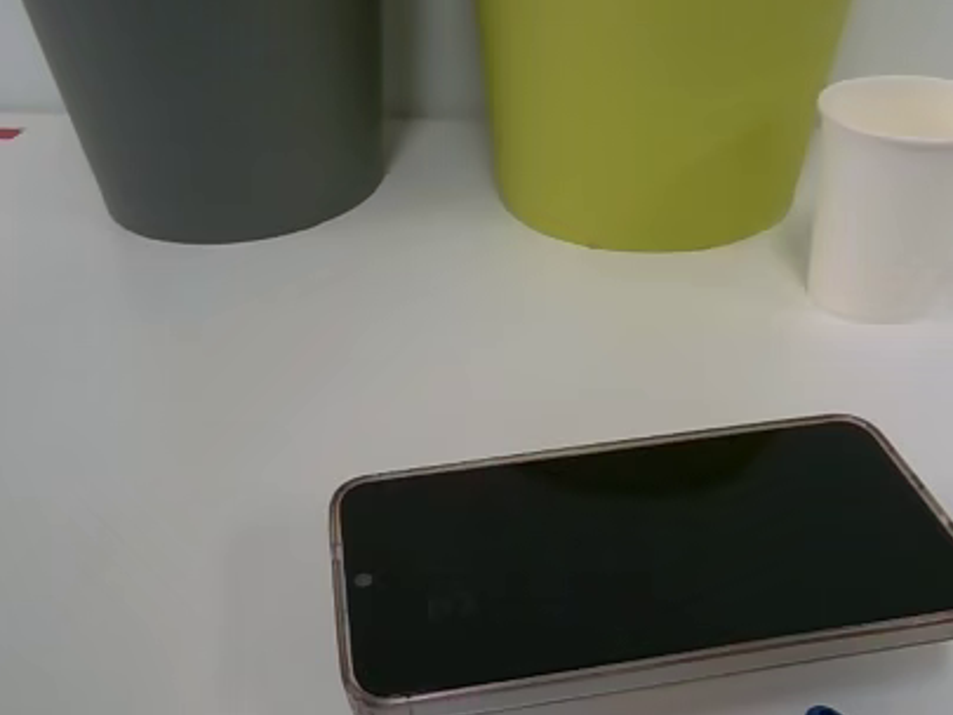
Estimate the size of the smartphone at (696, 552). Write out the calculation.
Real span ≈ 16.3 cm
Endpoints: (337, 609), (943, 514)
Apparent span = √((943 − 337)² + (609 − 514)²) = 613 px
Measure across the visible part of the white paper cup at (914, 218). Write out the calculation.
Real span ≈ 9.7 cm
Endpoints: (909, 318), (923, 79)
Apparent span = √((923 − 909)² + (318 − 79)²) = 239 px
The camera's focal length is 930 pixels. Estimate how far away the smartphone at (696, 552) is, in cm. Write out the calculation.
Distance from the camera = focal length × real span / apparent span = 930 × 16.3 / 613 = 24.7 cm
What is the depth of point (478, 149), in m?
0.549
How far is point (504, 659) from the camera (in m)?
0.217
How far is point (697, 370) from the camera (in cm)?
36.7
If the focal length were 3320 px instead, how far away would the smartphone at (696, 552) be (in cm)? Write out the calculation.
Distance from the camera = focal length × real span / apparent span = 3320 × 16.3 / 613 = 88.3 cm
